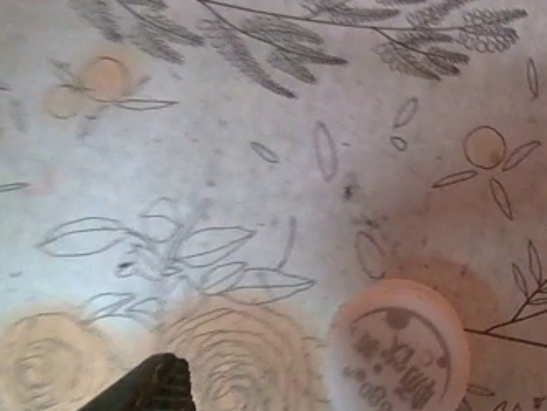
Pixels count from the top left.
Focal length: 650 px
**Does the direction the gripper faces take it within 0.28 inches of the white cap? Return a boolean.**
false

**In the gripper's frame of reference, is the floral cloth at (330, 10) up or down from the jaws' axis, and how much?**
1.4 inches up

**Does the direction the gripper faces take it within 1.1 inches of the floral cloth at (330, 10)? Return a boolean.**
false

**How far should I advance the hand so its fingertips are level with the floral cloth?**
3.0 inches

